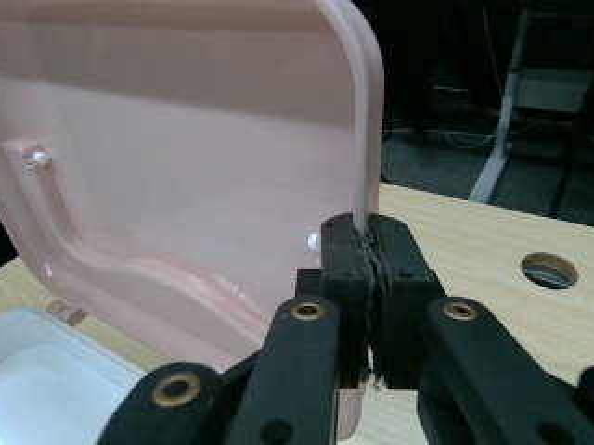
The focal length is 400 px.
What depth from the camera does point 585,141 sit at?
3.276 ft

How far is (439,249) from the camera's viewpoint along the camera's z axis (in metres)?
0.412

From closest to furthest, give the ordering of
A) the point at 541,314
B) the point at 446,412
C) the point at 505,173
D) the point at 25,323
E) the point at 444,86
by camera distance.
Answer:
the point at 446,412, the point at 25,323, the point at 541,314, the point at 505,173, the point at 444,86

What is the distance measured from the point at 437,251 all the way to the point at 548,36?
4.499ft

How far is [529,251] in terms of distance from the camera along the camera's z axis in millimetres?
392

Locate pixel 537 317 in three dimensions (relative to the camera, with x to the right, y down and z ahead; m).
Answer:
(0.206, 0.082, 0.330)

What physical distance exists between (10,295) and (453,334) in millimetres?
510

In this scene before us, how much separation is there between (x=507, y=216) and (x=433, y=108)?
1832 millimetres

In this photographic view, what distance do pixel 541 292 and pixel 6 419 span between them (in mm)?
398

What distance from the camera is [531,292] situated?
0.352 meters

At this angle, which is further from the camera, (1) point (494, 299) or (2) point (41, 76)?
(1) point (494, 299)

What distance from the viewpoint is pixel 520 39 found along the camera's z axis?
52.04 inches

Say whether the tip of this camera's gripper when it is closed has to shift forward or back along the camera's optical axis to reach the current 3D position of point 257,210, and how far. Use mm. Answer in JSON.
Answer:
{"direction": "forward", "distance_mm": 55}

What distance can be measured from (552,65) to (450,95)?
2.207 feet

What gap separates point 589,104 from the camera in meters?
0.982

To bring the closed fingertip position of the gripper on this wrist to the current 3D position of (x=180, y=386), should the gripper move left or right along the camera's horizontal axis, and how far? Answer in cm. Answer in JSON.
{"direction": "left", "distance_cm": 3.3}

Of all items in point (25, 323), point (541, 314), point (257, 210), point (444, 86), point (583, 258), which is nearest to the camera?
point (257, 210)

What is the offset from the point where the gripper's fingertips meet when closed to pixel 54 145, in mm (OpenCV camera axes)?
(-141, -46, 105)

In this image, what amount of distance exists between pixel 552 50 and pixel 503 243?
4.450ft

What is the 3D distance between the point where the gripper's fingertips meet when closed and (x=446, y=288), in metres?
0.291

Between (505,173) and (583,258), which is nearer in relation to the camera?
(583,258)

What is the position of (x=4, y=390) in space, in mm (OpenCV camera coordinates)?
(-160, 92, 233)

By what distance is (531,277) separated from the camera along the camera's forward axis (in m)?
0.373

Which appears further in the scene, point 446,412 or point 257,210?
point 257,210

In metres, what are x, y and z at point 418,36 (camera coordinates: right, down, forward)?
(0.448, -0.687, 1.450)

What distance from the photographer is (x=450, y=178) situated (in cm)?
162.6

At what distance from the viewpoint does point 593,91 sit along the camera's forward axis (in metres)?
0.956
